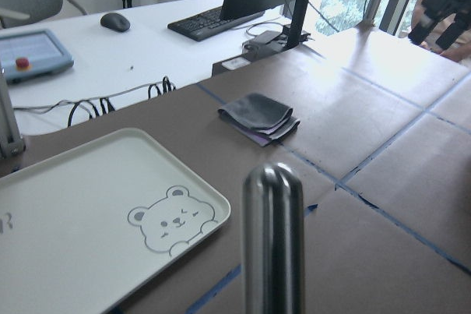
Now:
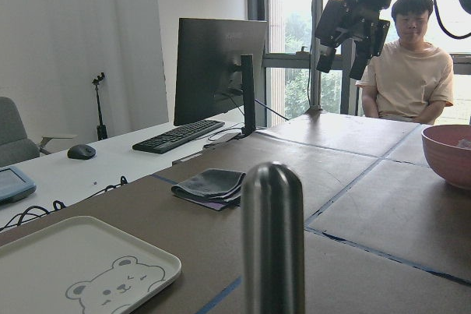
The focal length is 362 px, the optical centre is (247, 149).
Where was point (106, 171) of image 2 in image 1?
[142, 54]
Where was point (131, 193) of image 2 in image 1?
[177, 104]
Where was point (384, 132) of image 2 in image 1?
[434, 73]
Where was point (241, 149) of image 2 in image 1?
[286, 66]
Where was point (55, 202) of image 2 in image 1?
[102, 99]
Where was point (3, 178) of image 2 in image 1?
[38, 43]
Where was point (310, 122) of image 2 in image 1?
[359, 42]
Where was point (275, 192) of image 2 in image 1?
moved
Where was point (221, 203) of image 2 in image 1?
[265, 139]
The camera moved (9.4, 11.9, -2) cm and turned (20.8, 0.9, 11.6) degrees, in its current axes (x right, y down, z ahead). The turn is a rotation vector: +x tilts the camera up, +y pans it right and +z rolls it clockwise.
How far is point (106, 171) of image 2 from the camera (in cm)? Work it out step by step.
In image 1: (142, 54)
Lens distortion: small
Without the rotation = (142, 54) rotated by (-20.8, -0.9, -11.6) degrees = (134, 210)
Shift in y = 210 − 171 = 39 px
Pixels from centre = 210 − 149 = 61 px
Depth = (focal length × move down − pixels from centre × move ahead) ÷ shift = (362 × 11.9 − 61 × (-2)) ÷ 39 = (4307.8 − (-122)) ÷ 39 = 4429.8 ÷ 39 = 113.6 cm
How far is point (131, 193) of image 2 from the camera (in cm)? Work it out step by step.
In image 1: (177, 104)
Lens distortion: small
Without the rotation = (177, 104) rotated by (-20.8, -0.9, -11.6) degrees = (175, 253)
Shift in y = 253 − 193 = 60 px
Pixels from centre = 253 − 149 = 104 px
Depth = (focal length × move down − pixels from centre × move ahead) ÷ shift = (362 × 11.9 − 104 × (-2)) ÷ 60 = (4307.8 − (-208)) ÷ 60 = 4515.8 ÷ 60 = 75.3 cm
